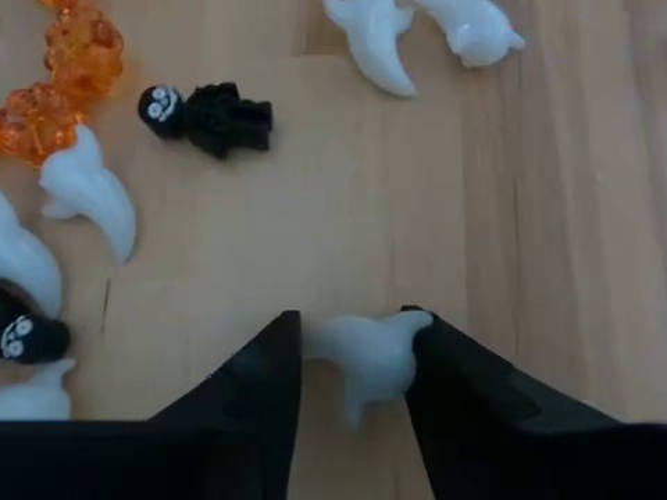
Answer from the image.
From the camera, how far is the spot at (163, 52)?
128 mm.
Find the distance between the spot at (582, 332) and the spot at (599, 228).
27 mm.
Need depth of the spot at (582, 332) from the camera.
114 mm.
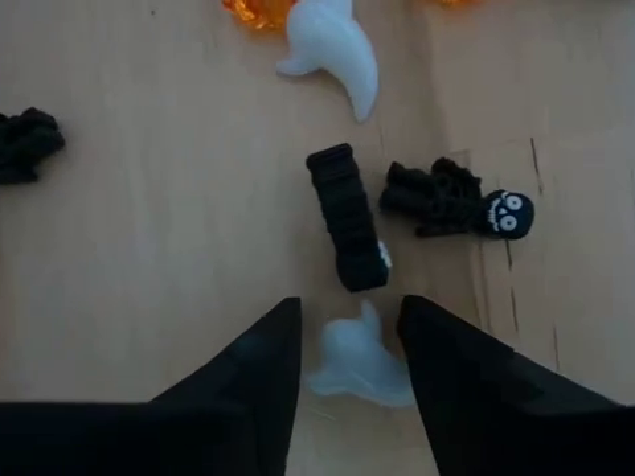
From the camera, how far is the spot at (218, 290)?
112 mm.
Find the distance between the spot at (222, 335) and the spot at (138, 185).
46 mm.
Need depth of the spot at (138, 185) from the camera.
114 mm.
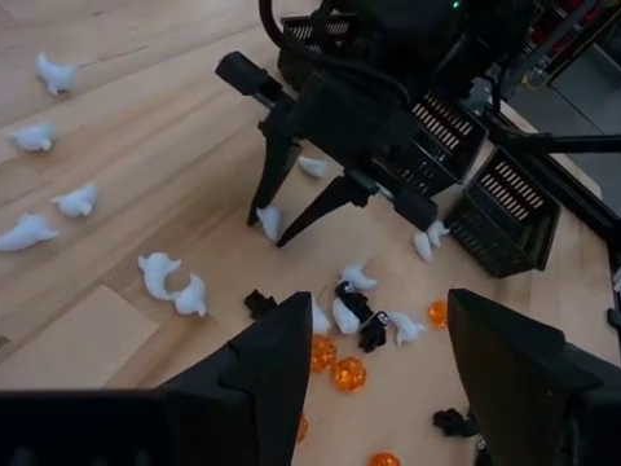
From the camera, how far is the spot at (208, 365)?
65 mm.
Find the distance between the spot at (321, 122) and the spot at (602, 194).
693 mm.
Need depth of the spot at (290, 351) from the camera.
89 mm.
